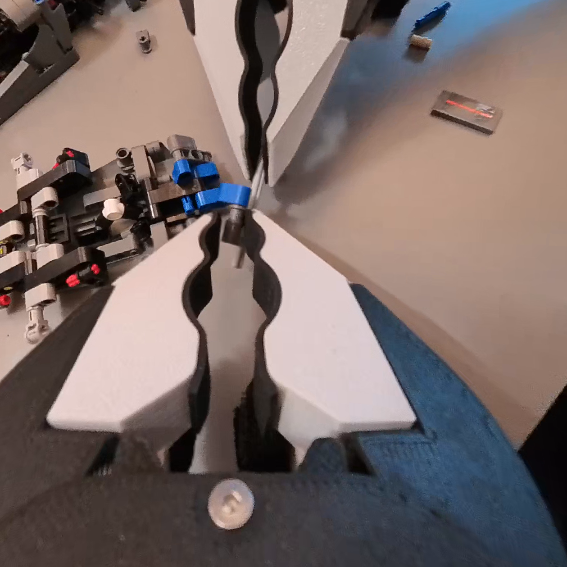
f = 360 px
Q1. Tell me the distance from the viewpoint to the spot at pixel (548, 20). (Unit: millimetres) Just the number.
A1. 226

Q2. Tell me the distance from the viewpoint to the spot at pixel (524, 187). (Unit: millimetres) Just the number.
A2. 193

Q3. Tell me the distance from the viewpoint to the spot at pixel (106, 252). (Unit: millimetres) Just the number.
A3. 168

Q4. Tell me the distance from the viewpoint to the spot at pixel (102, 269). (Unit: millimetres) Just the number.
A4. 152

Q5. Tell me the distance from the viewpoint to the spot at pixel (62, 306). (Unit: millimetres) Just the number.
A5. 170

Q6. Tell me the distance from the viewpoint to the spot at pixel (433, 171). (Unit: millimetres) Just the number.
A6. 195

